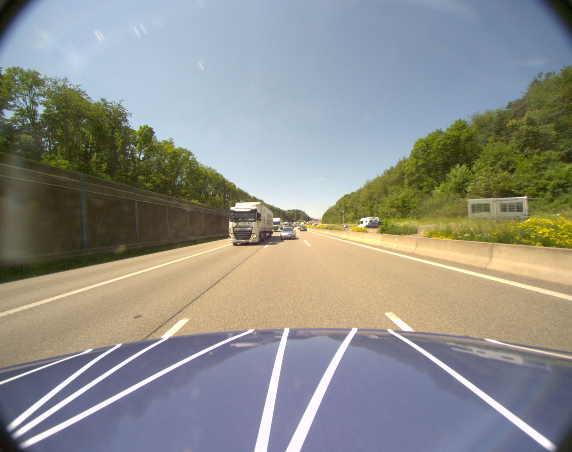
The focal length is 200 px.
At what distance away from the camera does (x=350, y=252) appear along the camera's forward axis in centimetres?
1192

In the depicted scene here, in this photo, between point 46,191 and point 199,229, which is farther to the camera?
point 199,229

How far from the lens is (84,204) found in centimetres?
1161

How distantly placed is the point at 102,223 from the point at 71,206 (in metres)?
2.00

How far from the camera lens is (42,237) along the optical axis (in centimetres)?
944

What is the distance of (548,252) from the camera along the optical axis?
2432 millimetres

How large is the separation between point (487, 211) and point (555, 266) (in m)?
20.8

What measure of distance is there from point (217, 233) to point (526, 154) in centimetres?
5268

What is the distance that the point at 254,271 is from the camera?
766 centimetres

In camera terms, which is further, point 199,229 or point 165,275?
point 199,229

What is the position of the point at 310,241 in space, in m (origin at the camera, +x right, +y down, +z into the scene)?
(2.37, 1.32, 20.74)

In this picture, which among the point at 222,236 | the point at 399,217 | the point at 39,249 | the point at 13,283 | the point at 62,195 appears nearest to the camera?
the point at 13,283

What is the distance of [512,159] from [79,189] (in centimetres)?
5803

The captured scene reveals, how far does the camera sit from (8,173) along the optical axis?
851 cm

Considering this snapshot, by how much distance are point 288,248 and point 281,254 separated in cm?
285

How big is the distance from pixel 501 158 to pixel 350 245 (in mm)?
42337

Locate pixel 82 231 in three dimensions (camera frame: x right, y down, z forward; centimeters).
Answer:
(-1162, 17, 1143)

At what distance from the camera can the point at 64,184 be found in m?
10.6

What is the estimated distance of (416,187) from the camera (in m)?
60.4

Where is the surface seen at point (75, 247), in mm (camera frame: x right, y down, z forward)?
(-11488, 1049, 10879)

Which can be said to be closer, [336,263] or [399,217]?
[336,263]

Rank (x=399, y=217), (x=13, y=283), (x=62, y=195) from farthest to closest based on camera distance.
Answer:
(x=399, y=217) > (x=62, y=195) > (x=13, y=283)

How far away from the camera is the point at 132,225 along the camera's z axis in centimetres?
1497
